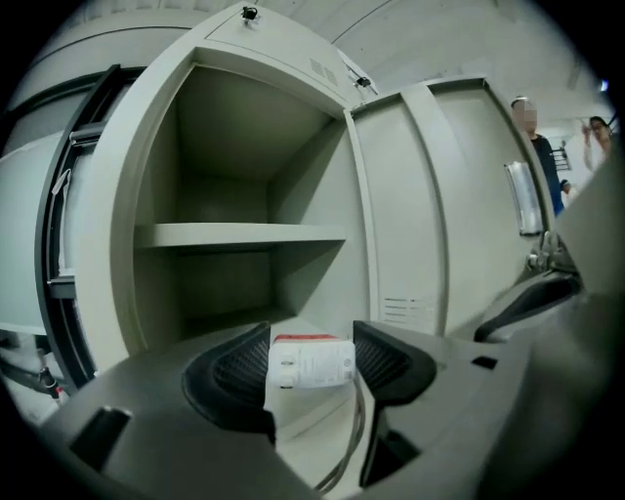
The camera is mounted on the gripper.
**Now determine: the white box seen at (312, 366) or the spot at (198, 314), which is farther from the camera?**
the spot at (198, 314)

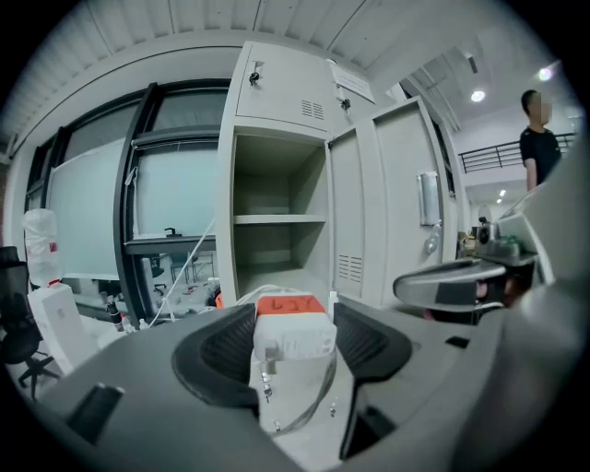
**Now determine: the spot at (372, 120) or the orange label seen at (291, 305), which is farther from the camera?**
the spot at (372, 120)

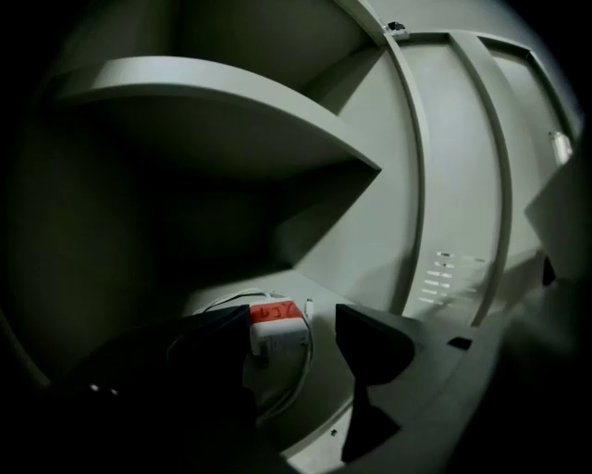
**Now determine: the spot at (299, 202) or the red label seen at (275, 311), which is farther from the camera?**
the spot at (299, 202)

